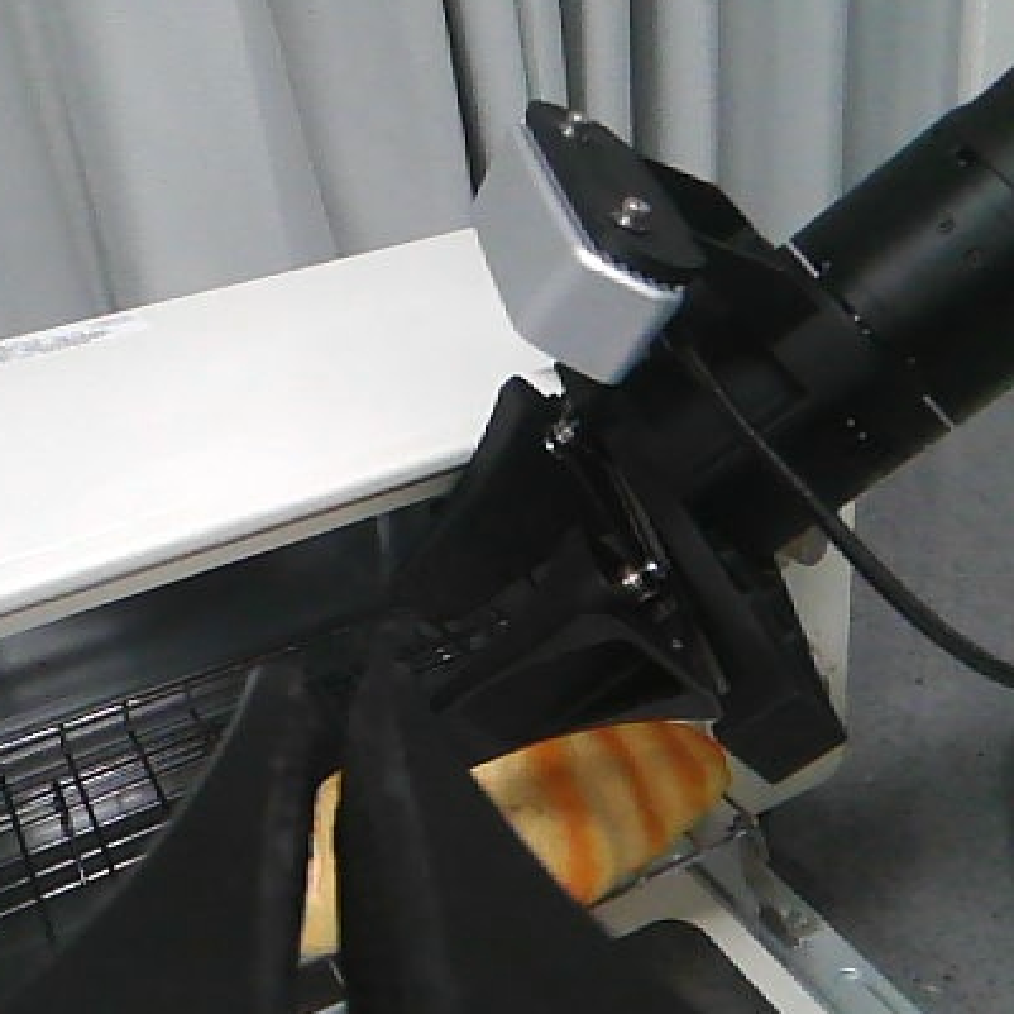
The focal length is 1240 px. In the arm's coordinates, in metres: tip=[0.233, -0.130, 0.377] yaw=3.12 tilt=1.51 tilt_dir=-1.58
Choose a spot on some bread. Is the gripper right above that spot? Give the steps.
Bread: pixel (595, 800)
Going straight down, the gripper lands: below the image
Error right in the image ≈ 0.056 m
Error up in the image ≈ 0.171 m
Image right, in the arm's axes = (cos(yaw), sin(yaw)) = (cos(3.12), sin(3.12)) = (-1.000, 0.022)
Image up, in the arm's axes = (-sin(yaw), cos(yaw)) = (-0.022, -1.000)
Move = error right * image right + error up * image up = 0.056 * (-1.000, 0.022) + 0.171 * (-0.022, -1.000) = (-0.060, -0.170) m
Target = tip + move = (0.233, -0.130) + (-0.060, -0.170) = (0.173, -0.300) m
Length of the move = sqrt((-0.060)^2 + (-0.170)^2) = 0.180 m
Lined up (within 0.02 m)? 0.180 >= 0.02, so no
